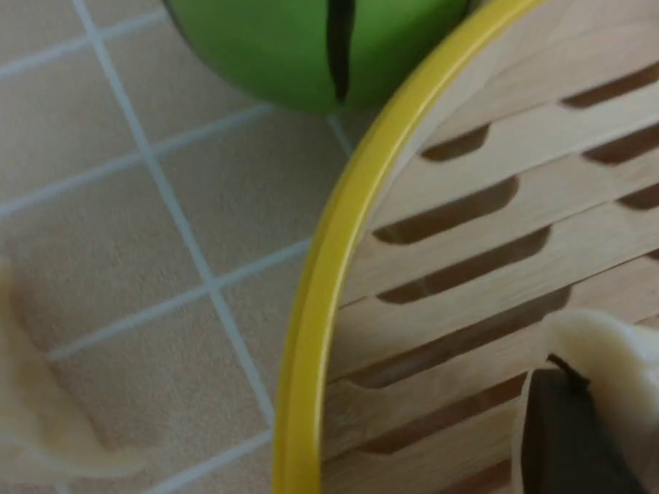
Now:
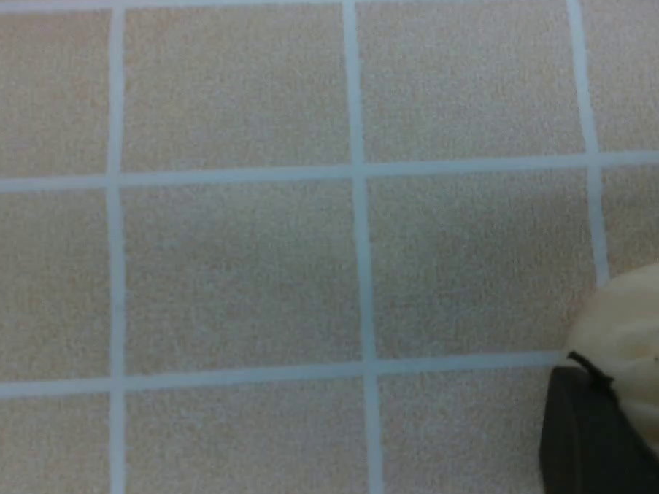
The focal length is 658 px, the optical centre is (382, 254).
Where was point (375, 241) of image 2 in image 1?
out of view
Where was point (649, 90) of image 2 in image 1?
[6, 150]
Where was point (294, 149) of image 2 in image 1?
out of view
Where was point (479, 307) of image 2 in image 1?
out of view
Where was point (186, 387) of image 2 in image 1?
out of view
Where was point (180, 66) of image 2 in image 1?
out of view
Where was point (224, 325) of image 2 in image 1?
out of view
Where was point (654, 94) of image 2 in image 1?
[11, 152]
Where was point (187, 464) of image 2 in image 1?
out of view
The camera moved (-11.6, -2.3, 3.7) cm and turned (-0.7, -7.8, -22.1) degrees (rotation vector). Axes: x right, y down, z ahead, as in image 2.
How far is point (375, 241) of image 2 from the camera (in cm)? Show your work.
Same point in image 1: out of view, so can't triangulate
Depth by eye ~ 13.8 cm
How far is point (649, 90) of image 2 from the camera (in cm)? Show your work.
Same point in image 1: (6, 150)
Lens distortion: small
With the camera's turn undone = (6, 150) rotated by (0.7, 7.8, 22.1) degrees = (177, 38)
Disparity in x = 177 - 649 = -472 px
Pixels from centre = 177 - 382 = -205 px
Depth = (focal length * move right - pixels from centre * move ahead) / disparity = (658 * (-11.6) - (-205) * 3.7) / (-472) = (-7632.8 - (-758.5)) / (-472) = -6874.3 / (-472) = 14.6 cm
